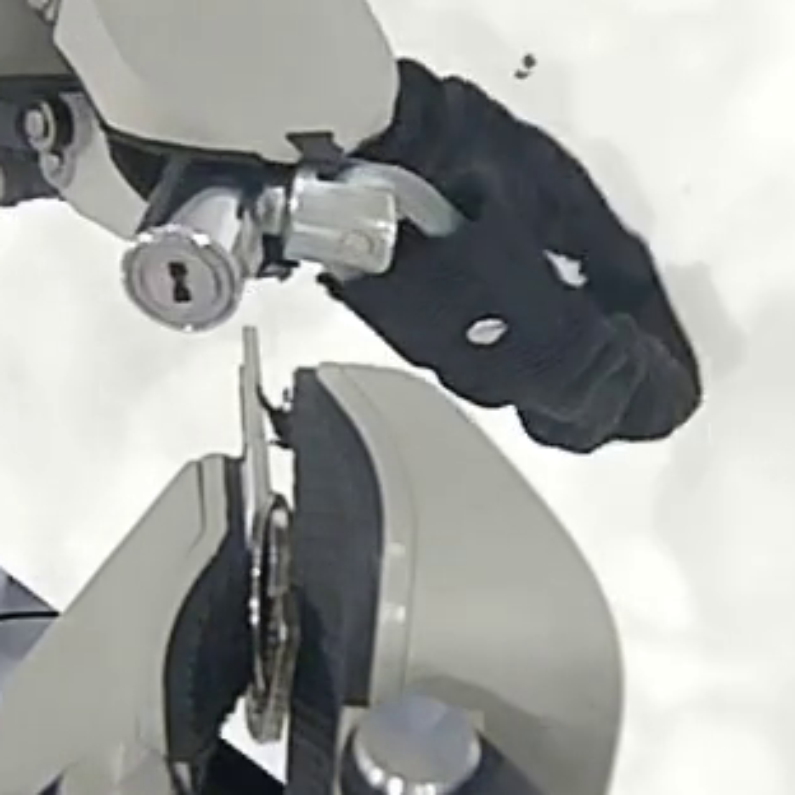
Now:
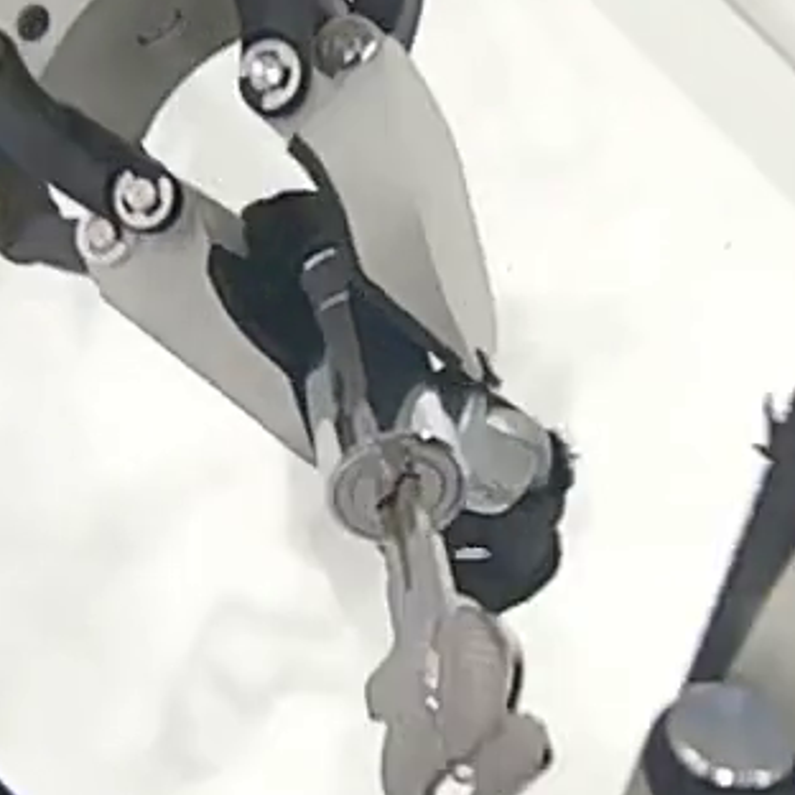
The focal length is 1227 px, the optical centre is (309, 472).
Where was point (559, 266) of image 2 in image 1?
[742, 174]
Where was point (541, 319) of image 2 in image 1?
[737, 234]
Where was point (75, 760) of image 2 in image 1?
hidden
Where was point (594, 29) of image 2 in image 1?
out of view
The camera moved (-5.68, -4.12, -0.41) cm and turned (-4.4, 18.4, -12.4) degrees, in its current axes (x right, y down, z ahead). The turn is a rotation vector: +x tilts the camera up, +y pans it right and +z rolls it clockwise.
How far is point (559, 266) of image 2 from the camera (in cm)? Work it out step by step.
In image 1: (742, 174)
Lens distortion: too large to triangulate
Depth by eye ≈ 44.6 cm
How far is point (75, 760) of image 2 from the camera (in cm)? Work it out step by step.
In image 1: hidden, so can't triangulate
Depth by eye ≈ 47.5 cm
